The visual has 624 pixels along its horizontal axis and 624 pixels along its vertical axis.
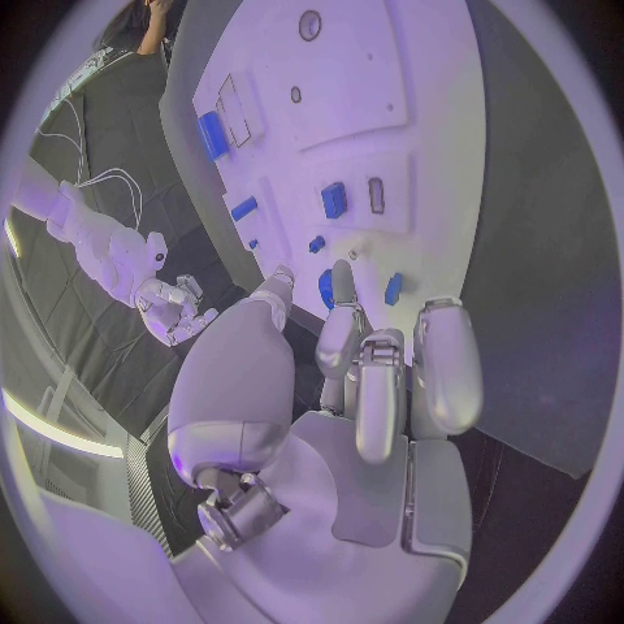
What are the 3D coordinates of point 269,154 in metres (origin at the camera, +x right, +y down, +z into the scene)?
(-0.054, -0.152, 0.174)

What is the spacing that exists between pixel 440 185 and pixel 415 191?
0.019 metres

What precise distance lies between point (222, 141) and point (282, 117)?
135mm

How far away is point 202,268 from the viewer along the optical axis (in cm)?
104.1

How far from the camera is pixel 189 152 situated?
1.031 ft

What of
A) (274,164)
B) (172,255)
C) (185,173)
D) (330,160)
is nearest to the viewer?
(330,160)

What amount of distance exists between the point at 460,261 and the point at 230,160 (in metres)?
0.325

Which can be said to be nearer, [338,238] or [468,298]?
[468,298]

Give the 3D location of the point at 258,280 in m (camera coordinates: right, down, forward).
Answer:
(-0.161, -0.076, 0.476)

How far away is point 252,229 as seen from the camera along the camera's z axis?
284 millimetres

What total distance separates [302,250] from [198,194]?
17.40 inches

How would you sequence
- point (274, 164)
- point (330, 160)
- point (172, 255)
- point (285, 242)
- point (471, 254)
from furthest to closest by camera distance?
point (172, 255) > point (285, 242) > point (274, 164) > point (330, 160) > point (471, 254)

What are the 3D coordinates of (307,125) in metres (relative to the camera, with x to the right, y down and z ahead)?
(-0.007, -0.130, 0.120)

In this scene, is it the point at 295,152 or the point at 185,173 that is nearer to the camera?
the point at 295,152

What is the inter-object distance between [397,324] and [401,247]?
82 millimetres

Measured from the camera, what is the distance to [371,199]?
128 mm

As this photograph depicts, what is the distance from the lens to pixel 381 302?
0.645 ft

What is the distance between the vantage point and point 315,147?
5.34 inches

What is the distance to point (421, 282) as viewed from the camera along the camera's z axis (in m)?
0.145

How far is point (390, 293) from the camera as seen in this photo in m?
0.151

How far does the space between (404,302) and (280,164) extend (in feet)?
0.610

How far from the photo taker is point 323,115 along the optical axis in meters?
0.106

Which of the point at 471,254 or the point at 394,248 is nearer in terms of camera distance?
the point at 471,254
